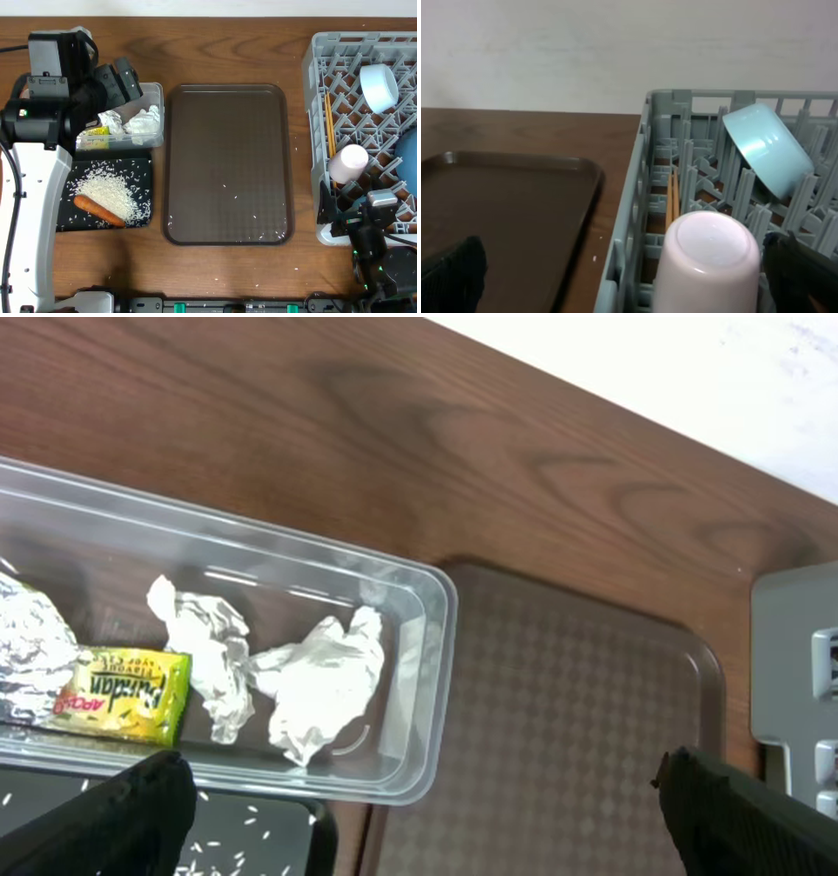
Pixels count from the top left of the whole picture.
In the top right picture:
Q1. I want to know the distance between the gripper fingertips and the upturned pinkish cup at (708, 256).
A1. 0.09 m from the fingertips.

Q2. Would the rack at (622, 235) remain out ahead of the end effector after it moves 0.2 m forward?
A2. No.

